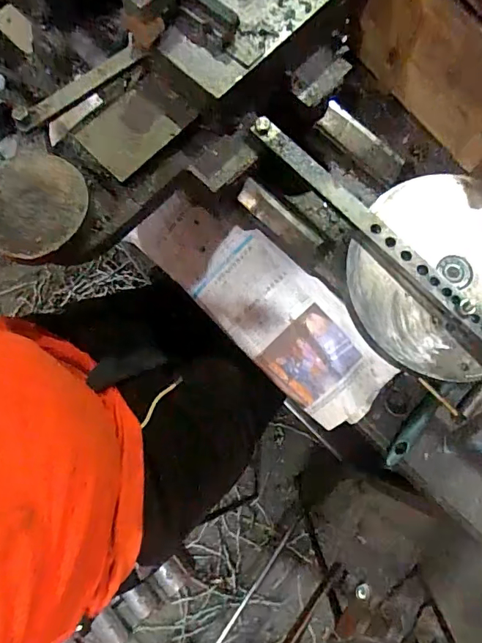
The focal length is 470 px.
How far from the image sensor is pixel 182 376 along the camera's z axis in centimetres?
56.7

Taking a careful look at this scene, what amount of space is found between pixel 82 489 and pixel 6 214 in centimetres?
24.3

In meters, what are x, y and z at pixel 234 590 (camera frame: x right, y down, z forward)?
(-0.017, 0.657, 1.138)

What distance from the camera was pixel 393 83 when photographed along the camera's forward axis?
0.579m

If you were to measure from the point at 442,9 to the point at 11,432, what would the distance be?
0.552 m

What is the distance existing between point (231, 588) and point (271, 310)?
90.3cm

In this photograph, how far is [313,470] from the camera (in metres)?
1.182

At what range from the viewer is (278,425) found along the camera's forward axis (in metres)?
1.215

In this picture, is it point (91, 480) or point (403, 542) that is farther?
point (403, 542)

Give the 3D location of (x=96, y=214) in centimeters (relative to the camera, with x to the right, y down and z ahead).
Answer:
(-13.3, -9.8, 42.9)

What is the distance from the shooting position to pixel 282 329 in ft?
1.757

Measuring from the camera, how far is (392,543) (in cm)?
116.1

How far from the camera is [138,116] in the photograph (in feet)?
1.436

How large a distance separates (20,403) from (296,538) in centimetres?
101.6

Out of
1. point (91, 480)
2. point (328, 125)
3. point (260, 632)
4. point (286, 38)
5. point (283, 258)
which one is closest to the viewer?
point (91, 480)

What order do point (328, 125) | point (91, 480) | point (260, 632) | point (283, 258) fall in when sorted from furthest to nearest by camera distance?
point (260, 632), point (283, 258), point (328, 125), point (91, 480)

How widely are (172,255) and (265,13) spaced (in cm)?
27.9

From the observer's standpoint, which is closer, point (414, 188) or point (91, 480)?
point (91, 480)

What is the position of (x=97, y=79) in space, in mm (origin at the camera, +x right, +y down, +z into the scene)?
(-132, -224, 431)

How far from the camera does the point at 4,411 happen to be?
291mm

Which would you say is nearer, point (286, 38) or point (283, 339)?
point (286, 38)

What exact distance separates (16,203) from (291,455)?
3.176 ft

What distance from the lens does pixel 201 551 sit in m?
1.170
